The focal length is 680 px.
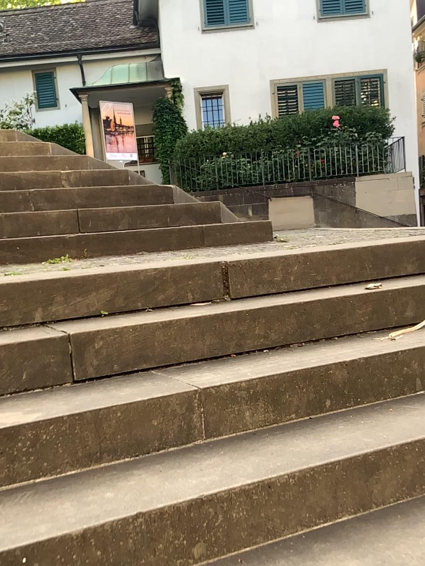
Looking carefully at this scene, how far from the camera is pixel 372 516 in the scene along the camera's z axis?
1.61m

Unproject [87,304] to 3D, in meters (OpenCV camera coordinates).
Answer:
(-0.42, 0.07, 2.27)

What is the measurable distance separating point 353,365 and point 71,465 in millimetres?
900

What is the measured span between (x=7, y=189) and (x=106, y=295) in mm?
2427

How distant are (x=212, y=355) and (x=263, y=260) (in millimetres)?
650

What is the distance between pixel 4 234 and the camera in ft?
12.4

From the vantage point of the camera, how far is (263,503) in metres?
1.51

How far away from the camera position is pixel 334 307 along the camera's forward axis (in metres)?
2.44

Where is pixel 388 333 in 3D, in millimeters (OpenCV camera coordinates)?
(601, 173, 2342)

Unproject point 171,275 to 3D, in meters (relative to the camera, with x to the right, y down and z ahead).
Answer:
(-0.15, -0.03, 2.48)

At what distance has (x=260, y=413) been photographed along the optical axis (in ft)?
6.22

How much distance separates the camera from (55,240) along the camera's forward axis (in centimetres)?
384

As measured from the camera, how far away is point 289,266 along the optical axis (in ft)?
8.84

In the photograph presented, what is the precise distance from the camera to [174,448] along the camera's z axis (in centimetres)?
174

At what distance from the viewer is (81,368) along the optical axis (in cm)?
199

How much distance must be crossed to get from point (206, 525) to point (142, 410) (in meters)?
0.39
